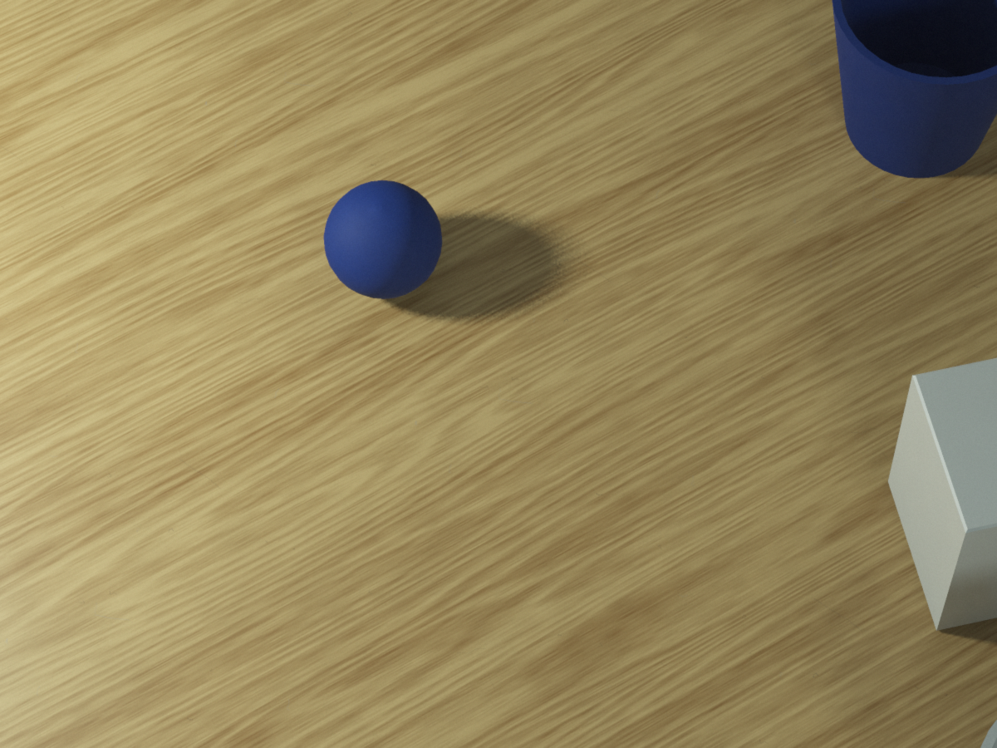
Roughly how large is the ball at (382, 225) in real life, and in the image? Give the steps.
True size: about 4.2 cm
Edge pixels: (382, 180), (382, 298)
Apparent size = 298 - 180 = 118 px
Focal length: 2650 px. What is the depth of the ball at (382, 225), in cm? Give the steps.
Depth = focal length * true size / apparent size = 2650 * 4.2 / 118 = 94.3 cm
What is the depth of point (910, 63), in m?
1.009
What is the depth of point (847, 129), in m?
0.997
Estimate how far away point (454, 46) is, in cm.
102.4
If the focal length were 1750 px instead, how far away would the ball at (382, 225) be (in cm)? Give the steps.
Depth = focal length * true size / apparent size = 1750 * 4.2 / 118 = 62.3 cm
